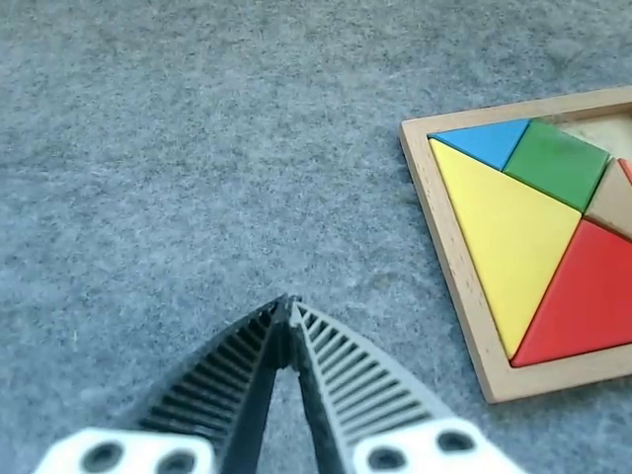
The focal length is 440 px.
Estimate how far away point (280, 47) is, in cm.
23.0
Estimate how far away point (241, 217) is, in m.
0.188
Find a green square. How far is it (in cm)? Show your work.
Pixel: (557, 163)
Edge pixels: (518, 144), (597, 183)
Apparent size = √((597 - 518)² + (183 - 144)²) = 88 px
Actual size ≈ 3.5 cm
Depth = focal length × actual size / apparent size = 440 × 3.5 / 88 = 17.5 cm
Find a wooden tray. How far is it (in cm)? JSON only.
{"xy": [462, 296], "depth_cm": 16.4}
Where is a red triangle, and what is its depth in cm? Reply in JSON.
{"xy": [583, 306], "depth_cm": 16.1}
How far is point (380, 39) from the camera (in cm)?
23.2
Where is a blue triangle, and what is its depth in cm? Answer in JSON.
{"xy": [484, 143], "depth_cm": 19.2}
